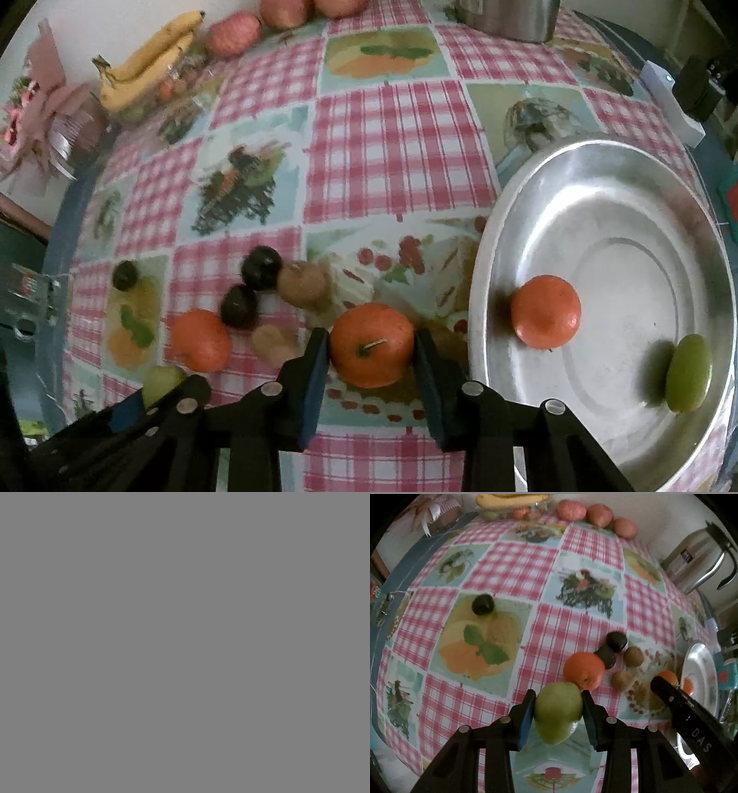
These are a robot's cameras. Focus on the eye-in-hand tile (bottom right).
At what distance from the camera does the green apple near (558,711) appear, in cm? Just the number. 9.3
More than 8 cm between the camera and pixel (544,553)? Yes.
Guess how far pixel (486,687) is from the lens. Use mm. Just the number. 137
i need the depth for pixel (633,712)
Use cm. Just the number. 15.5
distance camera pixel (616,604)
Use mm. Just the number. 186
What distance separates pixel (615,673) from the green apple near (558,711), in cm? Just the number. 8.6
